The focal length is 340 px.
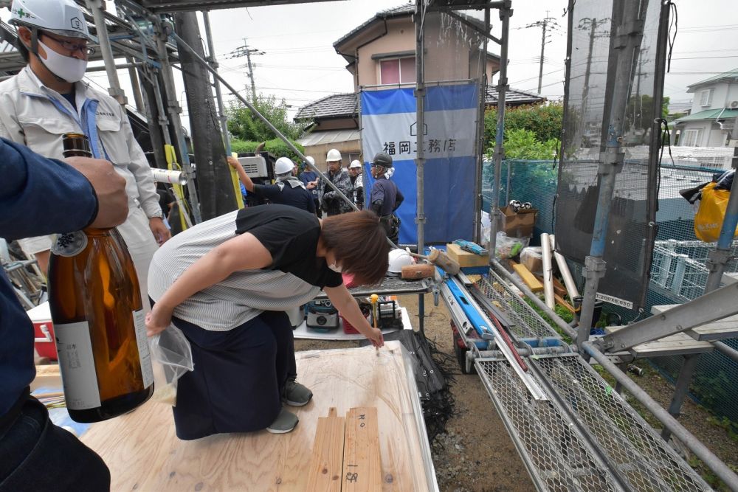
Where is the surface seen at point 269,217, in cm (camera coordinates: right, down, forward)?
(-40, -11, 136)

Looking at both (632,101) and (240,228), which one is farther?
(632,101)

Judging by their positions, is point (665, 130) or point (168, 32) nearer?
point (665, 130)

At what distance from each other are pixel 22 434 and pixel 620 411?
241cm

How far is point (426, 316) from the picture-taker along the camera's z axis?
4.73 metres

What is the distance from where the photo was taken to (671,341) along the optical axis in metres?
2.15

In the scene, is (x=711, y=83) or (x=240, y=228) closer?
(x=240, y=228)

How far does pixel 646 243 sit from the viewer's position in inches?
98.0

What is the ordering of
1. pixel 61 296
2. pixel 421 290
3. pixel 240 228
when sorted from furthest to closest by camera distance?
pixel 421 290 → pixel 240 228 → pixel 61 296

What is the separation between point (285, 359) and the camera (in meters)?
1.69

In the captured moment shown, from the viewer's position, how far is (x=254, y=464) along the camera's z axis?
137 centimetres

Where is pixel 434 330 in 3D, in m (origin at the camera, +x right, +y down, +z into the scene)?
(0.83, 1.07, 4.32)

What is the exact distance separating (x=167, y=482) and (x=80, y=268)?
3.33 ft

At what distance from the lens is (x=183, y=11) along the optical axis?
2949 millimetres

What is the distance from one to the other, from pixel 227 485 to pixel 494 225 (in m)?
3.08

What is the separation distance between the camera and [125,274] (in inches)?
33.0

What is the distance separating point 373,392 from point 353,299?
1.63 feet

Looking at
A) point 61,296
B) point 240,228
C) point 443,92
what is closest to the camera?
point 61,296

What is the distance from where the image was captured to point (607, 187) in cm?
212

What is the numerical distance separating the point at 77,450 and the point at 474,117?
13.7 feet

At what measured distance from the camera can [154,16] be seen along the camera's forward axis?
3.03 metres

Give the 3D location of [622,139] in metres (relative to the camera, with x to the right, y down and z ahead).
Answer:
(1.52, -0.64, 2.04)

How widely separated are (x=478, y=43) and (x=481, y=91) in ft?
1.72
